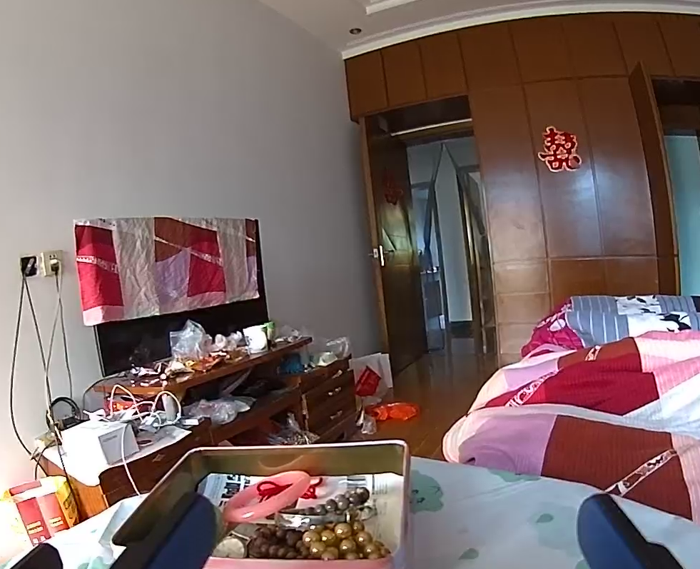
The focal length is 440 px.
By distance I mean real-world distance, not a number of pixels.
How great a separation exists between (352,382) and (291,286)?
67.8cm

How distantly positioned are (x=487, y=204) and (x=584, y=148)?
81.0 cm

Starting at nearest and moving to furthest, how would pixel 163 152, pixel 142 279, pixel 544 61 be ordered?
1. pixel 142 279
2. pixel 163 152
3. pixel 544 61

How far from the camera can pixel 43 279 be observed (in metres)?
1.246

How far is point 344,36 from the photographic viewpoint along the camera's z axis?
311.2 centimetres

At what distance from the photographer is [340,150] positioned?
10.304ft

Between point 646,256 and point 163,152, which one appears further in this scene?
point 646,256

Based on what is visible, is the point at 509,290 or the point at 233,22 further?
the point at 509,290

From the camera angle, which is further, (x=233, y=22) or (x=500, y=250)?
(x=500, y=250)

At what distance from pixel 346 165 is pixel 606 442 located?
300.1 centimetres

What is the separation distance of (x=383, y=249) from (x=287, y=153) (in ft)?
3.786

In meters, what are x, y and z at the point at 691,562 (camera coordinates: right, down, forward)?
(0.197, 0.149, 0.154)

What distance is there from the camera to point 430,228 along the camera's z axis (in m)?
4.112

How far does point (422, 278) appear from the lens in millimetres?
4081

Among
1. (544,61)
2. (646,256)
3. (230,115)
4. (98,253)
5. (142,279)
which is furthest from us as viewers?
(544,61)

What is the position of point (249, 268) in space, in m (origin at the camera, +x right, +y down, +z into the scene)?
(-0.459, -0.081, 1.972)

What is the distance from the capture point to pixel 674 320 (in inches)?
37.80

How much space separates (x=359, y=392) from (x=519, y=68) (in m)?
2.518

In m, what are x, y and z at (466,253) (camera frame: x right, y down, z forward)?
(1.080, -0.308, 4.014)

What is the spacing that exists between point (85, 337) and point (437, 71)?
292.1 centimetres

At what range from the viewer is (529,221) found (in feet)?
9.189

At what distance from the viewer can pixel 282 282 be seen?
2.409 metres

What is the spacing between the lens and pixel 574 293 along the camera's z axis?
2.661 meters
